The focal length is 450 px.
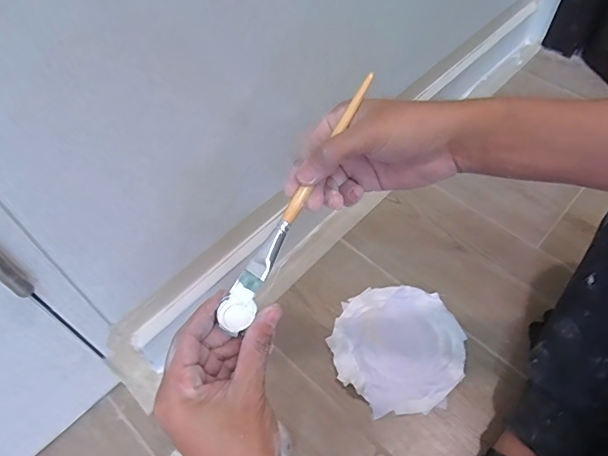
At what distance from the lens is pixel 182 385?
29.1 cm

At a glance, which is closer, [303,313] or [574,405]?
[574,405]

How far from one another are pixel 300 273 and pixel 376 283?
117 mm

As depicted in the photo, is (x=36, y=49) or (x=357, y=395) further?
(x=357, y=395)

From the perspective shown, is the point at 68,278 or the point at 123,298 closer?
the point at 68,278

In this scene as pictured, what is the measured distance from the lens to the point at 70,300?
17.67 inches

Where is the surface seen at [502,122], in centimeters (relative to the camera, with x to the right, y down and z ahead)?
(14.2, -7.6, 32.2)

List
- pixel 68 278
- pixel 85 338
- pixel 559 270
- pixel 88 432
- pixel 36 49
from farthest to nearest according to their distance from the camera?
pixel 559 270
pixel 88 432
pixel 85 338
pixel 68 278
pixel 36 49

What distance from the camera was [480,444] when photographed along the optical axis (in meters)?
0.553

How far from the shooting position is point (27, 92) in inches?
12.03

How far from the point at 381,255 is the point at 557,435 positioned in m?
0.328

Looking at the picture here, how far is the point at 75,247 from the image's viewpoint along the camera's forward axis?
41.8 cm

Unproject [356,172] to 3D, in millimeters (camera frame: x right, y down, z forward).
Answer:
(44, -47, 380)

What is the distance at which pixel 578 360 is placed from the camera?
0.480 meters

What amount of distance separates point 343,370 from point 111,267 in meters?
0.320

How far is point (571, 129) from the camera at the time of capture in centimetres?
32.0

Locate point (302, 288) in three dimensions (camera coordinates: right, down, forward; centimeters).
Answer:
(-0.2, 9.1, 67.6)

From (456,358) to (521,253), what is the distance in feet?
0.708

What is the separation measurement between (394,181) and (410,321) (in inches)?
12.61

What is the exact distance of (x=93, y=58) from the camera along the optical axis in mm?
329

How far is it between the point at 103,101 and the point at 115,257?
17.7 centimetres

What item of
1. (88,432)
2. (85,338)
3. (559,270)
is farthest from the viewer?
(559,270)

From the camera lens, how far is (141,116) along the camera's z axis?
0.388 metres
